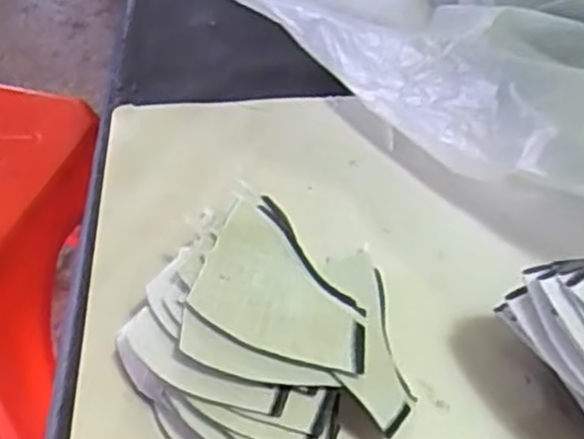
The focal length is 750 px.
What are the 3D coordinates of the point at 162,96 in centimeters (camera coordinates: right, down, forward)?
(-8.2, -7.7, 46.1)

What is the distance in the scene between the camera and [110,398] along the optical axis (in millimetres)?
323

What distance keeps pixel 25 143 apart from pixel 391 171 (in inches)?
21.37

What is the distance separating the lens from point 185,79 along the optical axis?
47.2 centimetres

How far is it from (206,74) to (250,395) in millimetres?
251

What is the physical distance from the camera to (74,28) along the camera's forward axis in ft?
6.109

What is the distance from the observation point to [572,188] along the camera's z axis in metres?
0.339

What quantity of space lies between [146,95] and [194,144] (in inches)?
2.22

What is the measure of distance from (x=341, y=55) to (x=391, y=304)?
0.157 meters

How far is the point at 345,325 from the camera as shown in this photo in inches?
12.04

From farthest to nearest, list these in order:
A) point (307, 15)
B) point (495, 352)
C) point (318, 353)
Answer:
point (307, 15) > point (495, 352) > point (318, 353)

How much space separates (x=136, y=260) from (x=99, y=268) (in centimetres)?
1.9

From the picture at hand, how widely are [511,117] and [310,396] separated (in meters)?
0.164

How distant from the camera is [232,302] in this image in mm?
303

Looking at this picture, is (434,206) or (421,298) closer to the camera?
(421,298)

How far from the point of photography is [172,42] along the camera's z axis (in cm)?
51.3

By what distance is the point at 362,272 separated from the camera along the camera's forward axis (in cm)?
36.0

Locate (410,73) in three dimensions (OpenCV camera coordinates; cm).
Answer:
(6.2, -7.8, 39.5)

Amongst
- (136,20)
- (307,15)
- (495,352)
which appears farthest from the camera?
(136,20)

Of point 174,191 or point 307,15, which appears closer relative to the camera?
point 174,191

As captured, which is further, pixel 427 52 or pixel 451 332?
pixel 427 52

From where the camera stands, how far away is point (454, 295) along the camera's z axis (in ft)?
1.190

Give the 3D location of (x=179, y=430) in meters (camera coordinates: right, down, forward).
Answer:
(-0.046, 0.084, 0.302)
